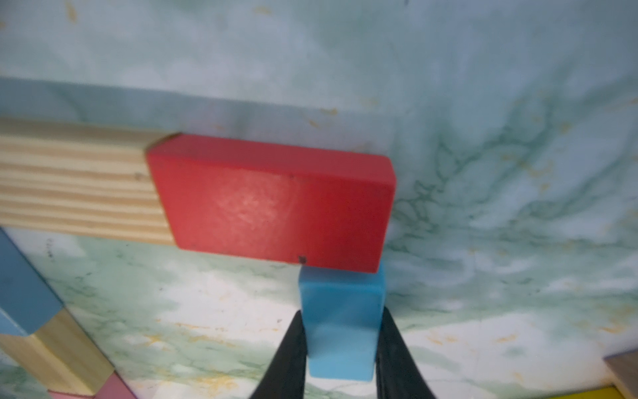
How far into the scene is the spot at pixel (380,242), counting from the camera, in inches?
2.4in

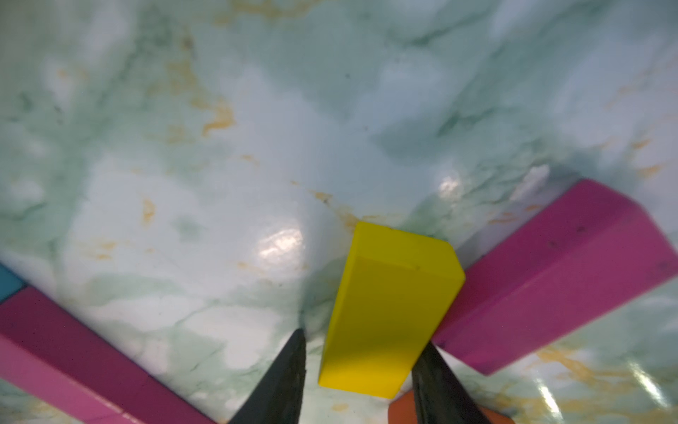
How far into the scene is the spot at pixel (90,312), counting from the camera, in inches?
3.7in

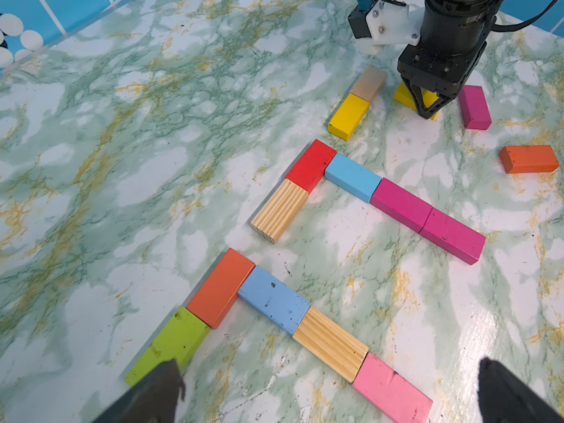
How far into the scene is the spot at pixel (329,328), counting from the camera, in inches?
10.5in

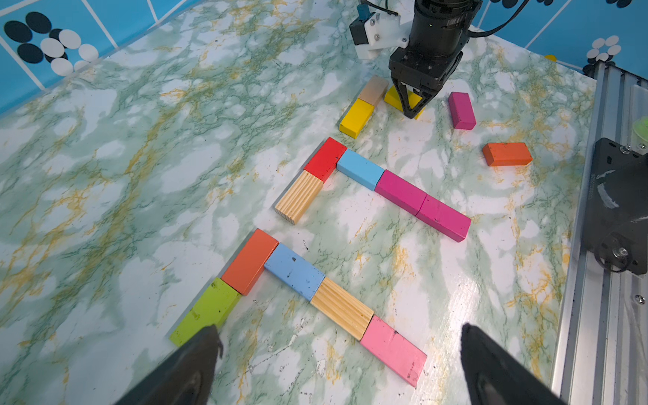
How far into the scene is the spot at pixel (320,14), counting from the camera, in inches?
19.3in

